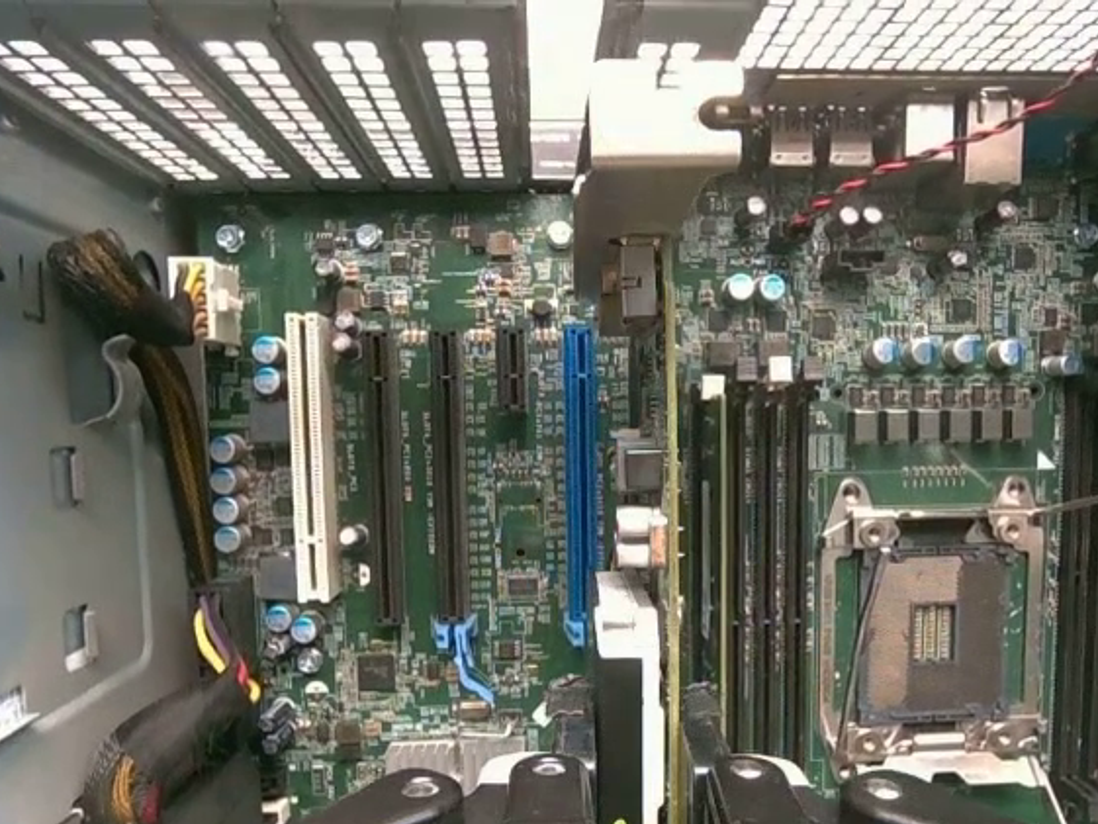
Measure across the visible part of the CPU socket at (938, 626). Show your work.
Real span ≈ 7.7 cm
Opposite edges: (819, 626), (1042, 626)
Apparent span = 1042 - 819 = 223 px
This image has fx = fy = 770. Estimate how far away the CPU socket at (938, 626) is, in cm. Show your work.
Distance = focal length · real span / apparent span = 770 · 7.7 / 223 = 26.6 cm
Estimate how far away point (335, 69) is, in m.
0.151
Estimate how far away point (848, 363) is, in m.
0.247
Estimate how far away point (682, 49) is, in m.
0.147
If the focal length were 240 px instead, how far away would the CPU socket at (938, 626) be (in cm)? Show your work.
Distance = focal length · real span / apparent span = 240 · 7.7 / 223 = 8.3 cm
